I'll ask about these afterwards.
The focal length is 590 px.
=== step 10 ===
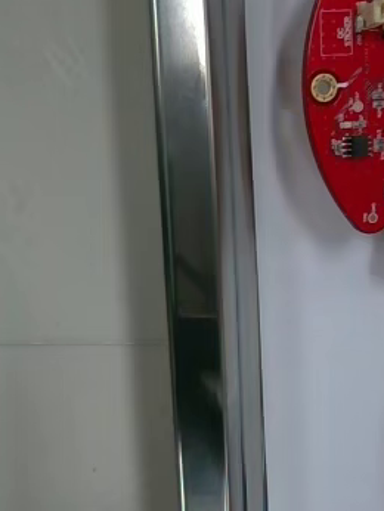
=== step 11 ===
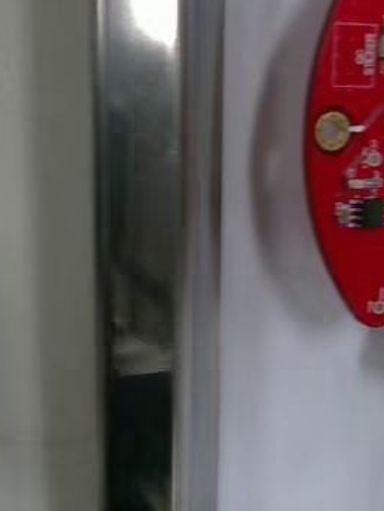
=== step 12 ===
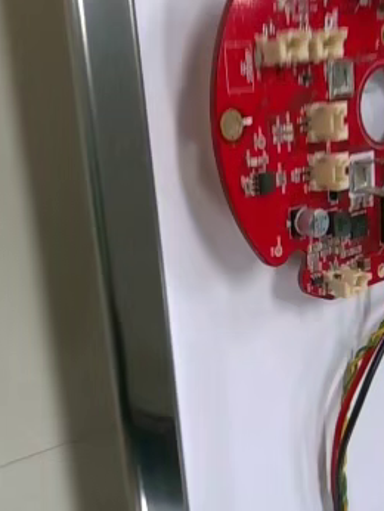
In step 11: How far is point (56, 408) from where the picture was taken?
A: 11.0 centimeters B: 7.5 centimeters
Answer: A
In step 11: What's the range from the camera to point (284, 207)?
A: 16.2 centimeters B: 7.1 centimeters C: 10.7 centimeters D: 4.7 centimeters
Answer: C
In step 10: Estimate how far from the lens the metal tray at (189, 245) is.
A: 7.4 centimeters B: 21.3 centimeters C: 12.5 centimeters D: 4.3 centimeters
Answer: C
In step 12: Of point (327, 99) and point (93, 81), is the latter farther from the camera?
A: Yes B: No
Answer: B
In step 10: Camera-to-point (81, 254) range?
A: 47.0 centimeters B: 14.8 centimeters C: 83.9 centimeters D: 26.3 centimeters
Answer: B
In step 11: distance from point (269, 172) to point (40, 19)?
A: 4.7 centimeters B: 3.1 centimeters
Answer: A
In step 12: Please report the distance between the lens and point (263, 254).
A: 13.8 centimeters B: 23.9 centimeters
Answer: A
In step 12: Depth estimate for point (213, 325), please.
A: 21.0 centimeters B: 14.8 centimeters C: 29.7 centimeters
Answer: B
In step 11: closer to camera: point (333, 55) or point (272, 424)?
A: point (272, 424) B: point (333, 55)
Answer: B
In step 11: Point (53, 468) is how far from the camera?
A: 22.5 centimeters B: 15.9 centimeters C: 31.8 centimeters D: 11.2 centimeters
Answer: D
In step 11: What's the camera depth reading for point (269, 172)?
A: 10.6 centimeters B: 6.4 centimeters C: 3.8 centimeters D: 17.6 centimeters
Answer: A
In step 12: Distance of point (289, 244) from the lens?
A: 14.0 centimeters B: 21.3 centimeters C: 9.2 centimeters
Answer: A
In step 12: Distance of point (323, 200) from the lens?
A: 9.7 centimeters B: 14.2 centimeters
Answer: B
